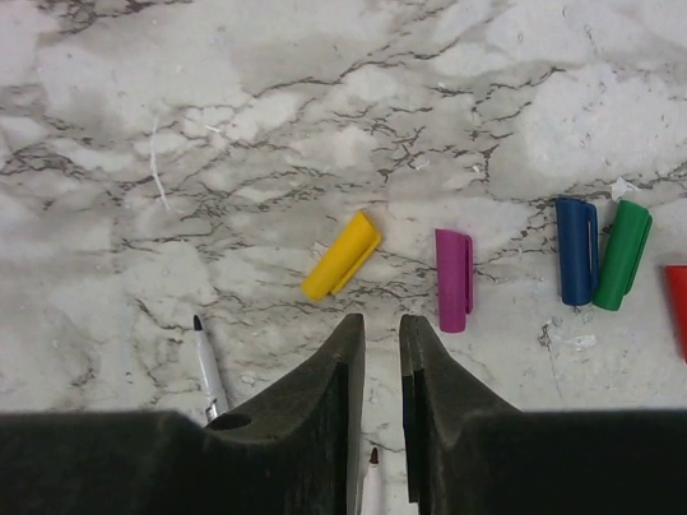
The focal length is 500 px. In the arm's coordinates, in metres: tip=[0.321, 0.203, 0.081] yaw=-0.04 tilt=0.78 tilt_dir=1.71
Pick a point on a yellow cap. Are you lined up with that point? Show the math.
Yellow cap: pixel (360, 237)
Where the gripper would land if lowered vertically: (413, 288)
Gap right in the picture ≈ -0.020 m
Gap up in the picture ≈ 0.022 m
Picture right, in the arm's axes = (cos(yaw), sin(yaw)) = (cos(-0.04), sin(-0.04)) = (0.999, -0.040)
Picture up, in the arm's axes = (-sin(yaw), cos(yaw)) = (0.040, 0.999)
Move = gap right × picture right + gap up × picture up = -0.020 × (0.999, -0.040) + 0.022 × (0.040, 0.999) = (-0.019, 0.023) m
Goal = tip + move = (0.321, 0.203) + (-0.019, 0.023) = (0.302, 0.226) m
Distance to move = √((-0.019)² + 0.023²) = 0.030 m
Lined up (within 0.02 m)? 0.030 ≥ 0.02, so no
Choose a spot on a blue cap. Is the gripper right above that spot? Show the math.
Blue cap: pixel (575, 214)
Where the gripper would land if lowered vertically: (413, 288)
Gap right in the picture ≈ 0.063 m
Gap up in the picture ≈ 0.032 m
Picture right, in the arm's axes = (cos(yaw), sin(yaw)) = (cos(-0.04), sin(-0.04)) = (0.999, -0.040)
Picture up, in the arm's axes = (-sin(yaw), cos(yaw)) = (0.040, 0.999)
Move = gap right × picture right + gap up × picture up = 0.063 × (0.999, -0.040) + 0.032 × (0.040, 0.999) = (0.064, 0.029) m
Goal = tip + move = (0.321, 0.203) + (0.064, 0.029) = (0.385, 0.232) m
Distance to move = √(0.064² + 0.029²) = 0.070 m
Lined up (within 0.02 m)? 0.070 ≥ 0.02, so no
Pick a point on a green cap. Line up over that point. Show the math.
Green cap: pixel (631, 224)
Where the gripper would land if lowered vertically: (413, 288)
Gap right in the picture ≈ 0.083 m
Gap up in the picture ≈ 0.028 m
Picture right, in the arm's axes = (cos(yaw), sin(yaw)) = (cos(-0.04), sin(-0.04)) = (0.999, -0.040)
Picture up, in the arm's axes = (-sin(yaw), cos(yaw)) = (0.040, 0.999)
Move = gap right × picture right + gap up × picture up = 0.083 × (0.999, -0.040) + 0.028 × (0.040, 0.999) = (0.084, 0.025) m
Goal = tip + move = (0.321, 0.203) + (0.084, 0.025) = (0.405, 0.228) m
Distance to move = √(0.084² + 0.025²) = 0.088 m
Lined up before moving (within 0.02 m)? 0.088 ≥ 0.02, so no
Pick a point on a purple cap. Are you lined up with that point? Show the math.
Purple cap: pixel (453, 246)
Where the gripper would land if lowered vertically: (413, 288)
Gap right in the picture ≈ 0.016 m
Gap up in the picture ≈ 0.019 m
Picture right, in the arm's axes = (cos(yaw), sin(yaw)) = (cos(-0.04), sin(-0.04)) = (0.999, -0.040)
Picture up, in the arm's axes = (-sin(yaw), cos(yaw)) = (0.040, 0.999)
Move = gap right × picture right + gap up × picture up = 0.016 × (0.999, -0.040) + 0.019 × (0.040, 0.999) = (0.017, 0.018) m
Goal = tip + move = (0.321, 0.203) + (0.017, 0.018) = (0.338, 0.221) m
Distance to move = √(0.017² + 0.018²) = 0.025 m
Lined up (within 0.02 m)? 0.025 ≥ 0.02, so no
